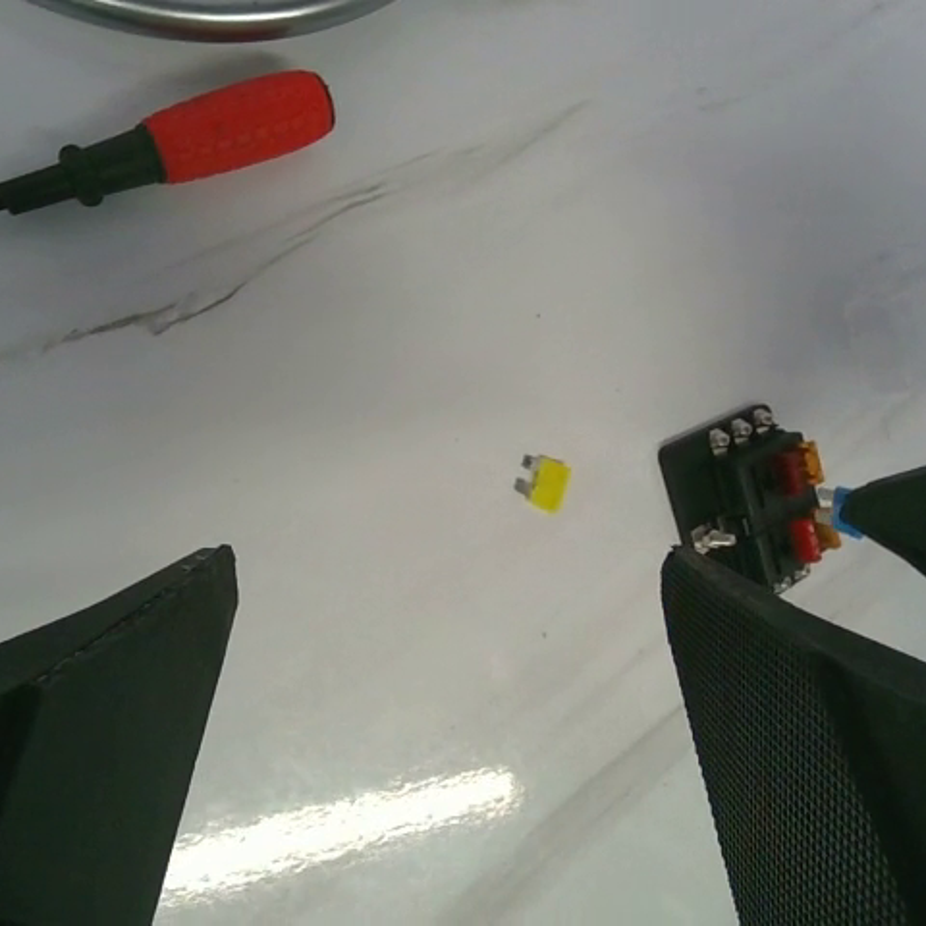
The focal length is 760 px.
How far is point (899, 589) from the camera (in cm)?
39.5
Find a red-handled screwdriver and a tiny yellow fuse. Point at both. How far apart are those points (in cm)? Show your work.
Red-handled screwdriver: pixel (226, 130), depth ≈ 21.6 cm
Tiny yellow fuse: pixel (544, 483), depth ≈ 28.7 cm
Offset in the image plane ≈ 14.4 cm
Depth offset = 28.7 - 21.6 = 7.1 cm
Distance = sqrt(offset in the image plane^2 + depth offset^2) = sqrt(14.4^2 + 7.1^2) = 16.1 cm
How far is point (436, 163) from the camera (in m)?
0.272
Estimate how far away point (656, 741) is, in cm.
31.2
